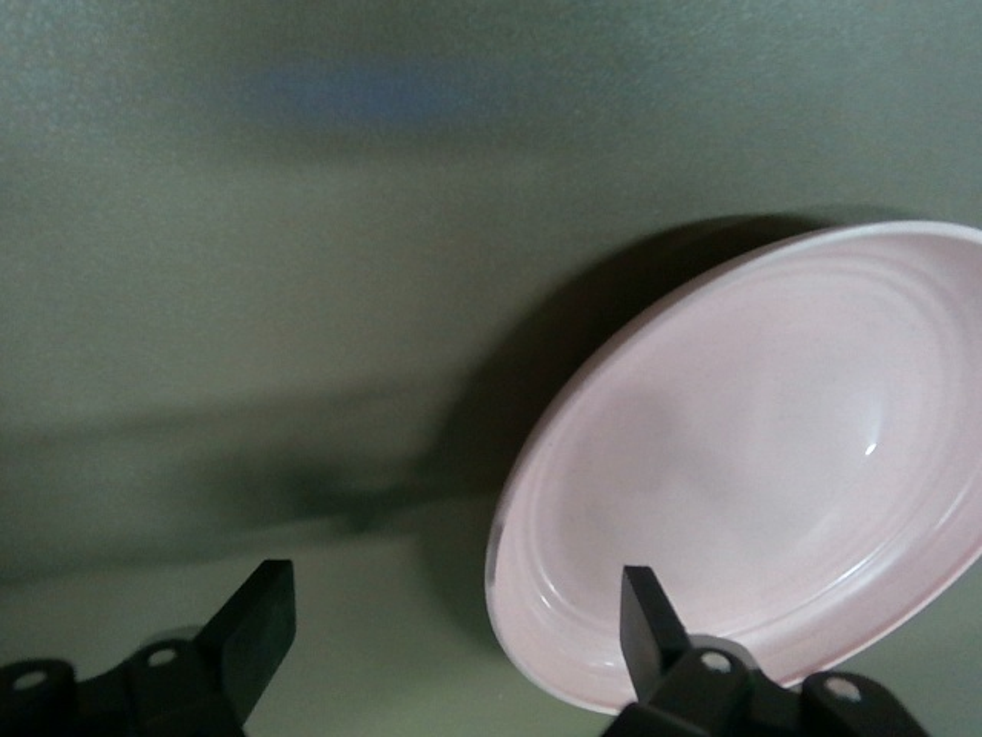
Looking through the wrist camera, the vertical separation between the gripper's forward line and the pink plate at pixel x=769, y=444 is 1.4 in up.
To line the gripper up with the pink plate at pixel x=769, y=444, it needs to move 4.1 in right.
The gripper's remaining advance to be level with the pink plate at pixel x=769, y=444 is 1.8 in.
